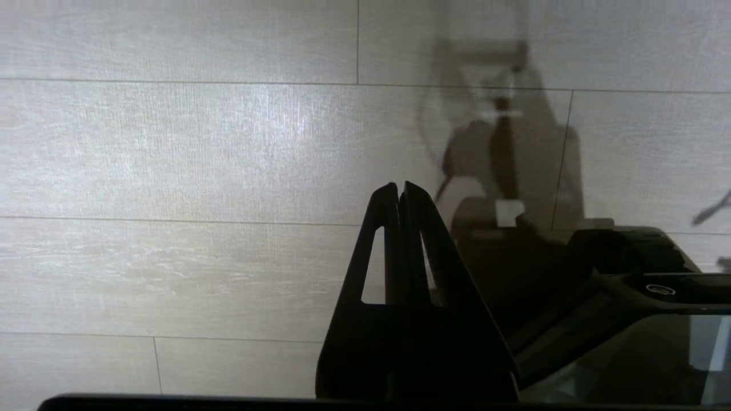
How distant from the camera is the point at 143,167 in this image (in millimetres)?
529

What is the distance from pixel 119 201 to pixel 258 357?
32.1 cm

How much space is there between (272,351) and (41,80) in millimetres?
507

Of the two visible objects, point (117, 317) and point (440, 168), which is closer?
point (440, 168)

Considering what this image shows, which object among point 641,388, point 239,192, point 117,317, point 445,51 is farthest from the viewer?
point 117,317

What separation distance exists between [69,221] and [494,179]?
62.9 centimetres

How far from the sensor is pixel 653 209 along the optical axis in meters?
0.526

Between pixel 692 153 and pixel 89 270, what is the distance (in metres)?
0.895

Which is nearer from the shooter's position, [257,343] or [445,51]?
[445,51]

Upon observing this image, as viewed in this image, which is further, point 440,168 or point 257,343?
point 257,343

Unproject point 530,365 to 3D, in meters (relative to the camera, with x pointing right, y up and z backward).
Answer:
(0.154, -0.147, -0.348)

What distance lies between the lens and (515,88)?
0.491 meters

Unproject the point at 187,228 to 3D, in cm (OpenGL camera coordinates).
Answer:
(-26.5, -2.8, -54.8)

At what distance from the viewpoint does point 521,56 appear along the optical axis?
1.578 feet

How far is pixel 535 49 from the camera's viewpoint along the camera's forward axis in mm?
479

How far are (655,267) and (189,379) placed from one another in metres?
0.692

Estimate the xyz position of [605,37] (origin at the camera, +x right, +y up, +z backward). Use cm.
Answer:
(30.4, 21.9, -47.2)

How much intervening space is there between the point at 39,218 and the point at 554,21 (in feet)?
2.549

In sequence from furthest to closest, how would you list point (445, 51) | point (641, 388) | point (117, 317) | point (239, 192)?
point (117, 317) > point (239, 192) > point (445, 51) > point (641, 388)

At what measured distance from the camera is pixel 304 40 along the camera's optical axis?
483 mm

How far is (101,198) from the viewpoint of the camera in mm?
543

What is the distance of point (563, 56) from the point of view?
0.480 meters

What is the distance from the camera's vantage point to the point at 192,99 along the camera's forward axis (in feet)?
1.654
